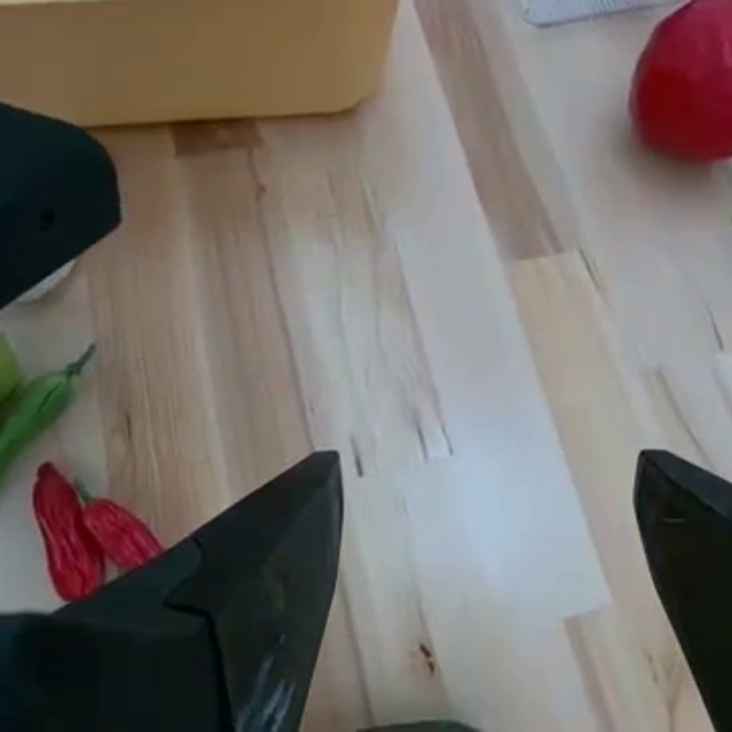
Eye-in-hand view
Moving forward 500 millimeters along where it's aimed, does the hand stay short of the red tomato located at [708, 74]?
No.

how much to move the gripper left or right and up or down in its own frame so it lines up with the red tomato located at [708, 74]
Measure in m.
Right by 0.105 meters; up by 0.076 meters.

